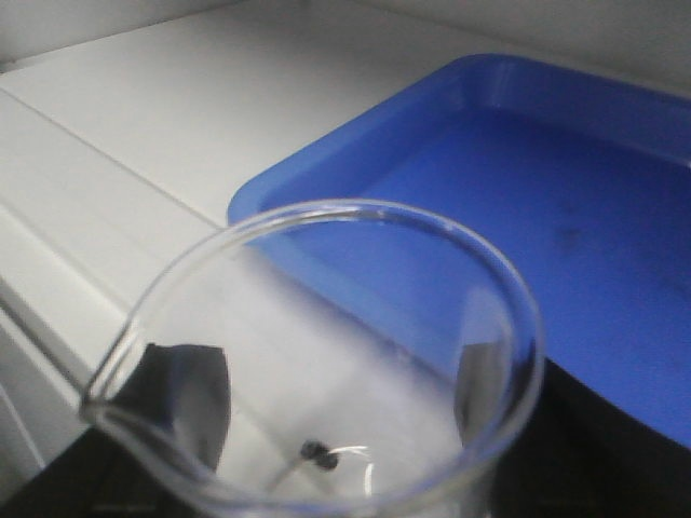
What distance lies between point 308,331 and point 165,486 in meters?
0.162

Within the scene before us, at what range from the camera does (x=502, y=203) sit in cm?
30.8

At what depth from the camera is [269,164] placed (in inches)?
13.84

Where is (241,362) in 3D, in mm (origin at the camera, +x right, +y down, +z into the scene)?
(-44, 51, 224)

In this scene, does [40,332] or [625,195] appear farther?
[625,195]

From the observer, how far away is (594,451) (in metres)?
0.073

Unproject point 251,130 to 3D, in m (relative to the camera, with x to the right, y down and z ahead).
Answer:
(-0.069, -0.082, 0.392)

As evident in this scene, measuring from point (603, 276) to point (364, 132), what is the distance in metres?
0.145

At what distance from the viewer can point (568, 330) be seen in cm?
23.9

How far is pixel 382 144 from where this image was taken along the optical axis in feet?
1.029

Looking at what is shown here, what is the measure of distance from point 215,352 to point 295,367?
117 millimetres

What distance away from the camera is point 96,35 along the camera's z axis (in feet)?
1.724

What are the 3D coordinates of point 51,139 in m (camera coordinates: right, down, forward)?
(-0.211, -0.073, 0.385)

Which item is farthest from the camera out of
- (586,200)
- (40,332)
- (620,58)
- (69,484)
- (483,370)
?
(620,58)

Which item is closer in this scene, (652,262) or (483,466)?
(483,466)

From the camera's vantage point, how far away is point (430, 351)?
0.641ft

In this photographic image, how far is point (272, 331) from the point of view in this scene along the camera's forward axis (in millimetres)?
235

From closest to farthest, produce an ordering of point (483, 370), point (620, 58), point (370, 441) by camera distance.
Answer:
point (483, 370) → point (370, 441) → point (620, 58)

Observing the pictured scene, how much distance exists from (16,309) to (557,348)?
251mm

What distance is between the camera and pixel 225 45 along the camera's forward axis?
53.8 centimetres

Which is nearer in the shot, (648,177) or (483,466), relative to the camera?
(483,466)

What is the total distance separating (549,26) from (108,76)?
15.64 inches

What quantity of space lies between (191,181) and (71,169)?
0.084m
